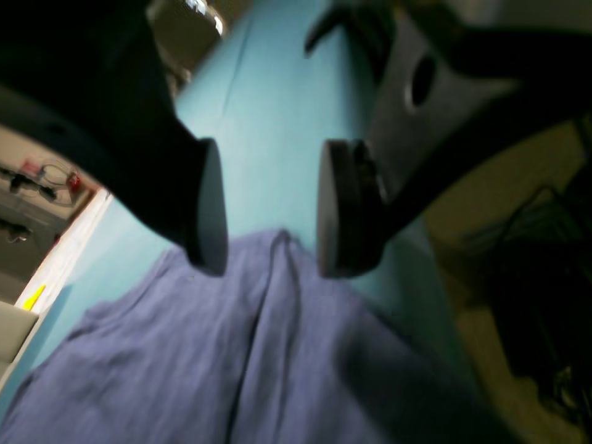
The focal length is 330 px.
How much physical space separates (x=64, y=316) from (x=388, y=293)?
51.1cm

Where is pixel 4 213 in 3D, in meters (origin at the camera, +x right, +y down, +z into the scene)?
(-1.251, -0.038, 1.326)

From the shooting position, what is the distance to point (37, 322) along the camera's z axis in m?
0.594

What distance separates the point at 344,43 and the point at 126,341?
0.293 meters

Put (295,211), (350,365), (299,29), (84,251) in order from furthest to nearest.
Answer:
(84,251) > (299,29) > (295,211) > (350,365)

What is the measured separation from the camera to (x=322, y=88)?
0.250 m

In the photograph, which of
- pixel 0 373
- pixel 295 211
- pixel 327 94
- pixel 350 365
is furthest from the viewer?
pixel 0 373

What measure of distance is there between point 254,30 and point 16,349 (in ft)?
2.440

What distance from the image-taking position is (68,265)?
713 mm

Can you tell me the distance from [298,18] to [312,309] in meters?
0.399

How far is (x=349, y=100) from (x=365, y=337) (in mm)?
157

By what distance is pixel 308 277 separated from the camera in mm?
156

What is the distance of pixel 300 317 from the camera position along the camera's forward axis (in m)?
0.147

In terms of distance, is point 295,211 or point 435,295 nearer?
point 435,295

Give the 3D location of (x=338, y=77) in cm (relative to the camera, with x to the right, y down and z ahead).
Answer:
(3.1, -10.7, 24.4)

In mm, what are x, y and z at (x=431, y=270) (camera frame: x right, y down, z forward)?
(59, 21, 147)

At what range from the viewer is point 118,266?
1.314ft

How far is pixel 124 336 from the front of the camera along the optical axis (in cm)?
25.1

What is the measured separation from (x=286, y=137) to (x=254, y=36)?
16.97 inches

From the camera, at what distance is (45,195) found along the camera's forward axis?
150.9 cm

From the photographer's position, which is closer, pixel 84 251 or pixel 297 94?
pixel 297 94

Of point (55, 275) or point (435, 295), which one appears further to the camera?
point (55, 275)

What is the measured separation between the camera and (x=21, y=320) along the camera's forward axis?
0.600 meters
